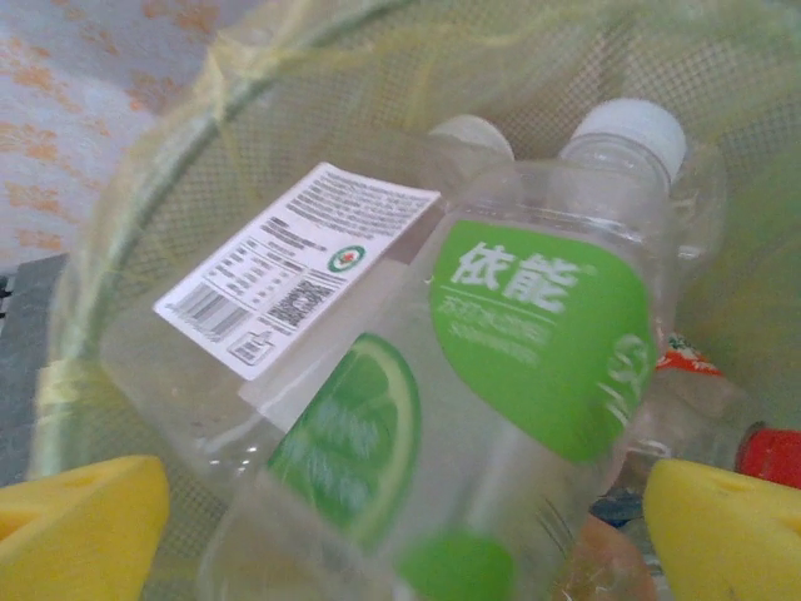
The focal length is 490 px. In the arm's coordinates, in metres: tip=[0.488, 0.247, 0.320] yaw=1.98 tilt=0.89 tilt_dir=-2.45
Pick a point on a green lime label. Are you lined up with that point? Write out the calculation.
Green lime label: pixel (501, 363)
Going straight down, the gripper lands at: (407, 480)
Gap right in the picture ≈ 0.019 m
Gap up in the picture ≈ 0.021 m
Picture right, in the arm's axes = (cos(yaw), sin(yaw)) = (cos(1.98), sin(1.98)) = (-0.398, 0.917)
Picture up, in the arm's axes = (-sin(yaw), cos(yaw)) = (-0.917, -0.398)
Move = gap right × picture right + gap up × picture up = 0.019 × (-0.398, 0.917) + 0.021 × (-0.917, -0.398) = (-0.027, 0.009) m
Goal = tip + move = (0.488, 0.247) + (-0.027, 0.009) = (0.461, 0.256) m
Distance to move = √((-0.027)² + 0.009²) = 0.028 m
Lined up (within 0.02 m)? 0.028 ≥ 0.02, so no
